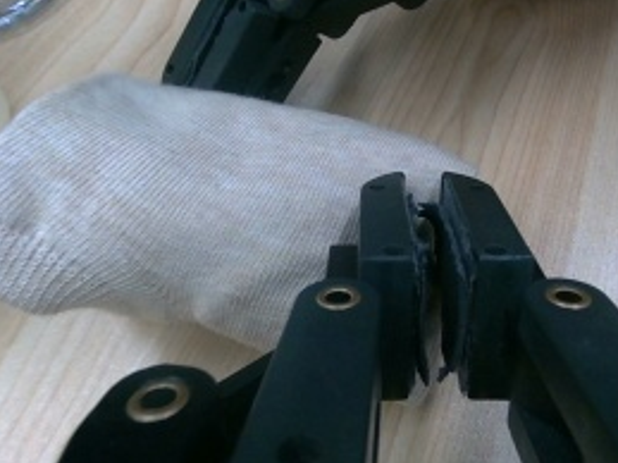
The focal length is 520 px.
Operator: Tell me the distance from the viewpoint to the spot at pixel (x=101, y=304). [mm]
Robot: 105
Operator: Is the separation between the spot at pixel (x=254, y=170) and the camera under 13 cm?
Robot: Yes.
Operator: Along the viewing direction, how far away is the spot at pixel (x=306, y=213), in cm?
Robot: 9.6
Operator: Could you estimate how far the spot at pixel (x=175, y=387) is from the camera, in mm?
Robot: 61
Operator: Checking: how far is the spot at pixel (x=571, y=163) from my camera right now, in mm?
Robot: 136
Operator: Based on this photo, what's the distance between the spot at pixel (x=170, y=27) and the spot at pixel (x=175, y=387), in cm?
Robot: 16.0
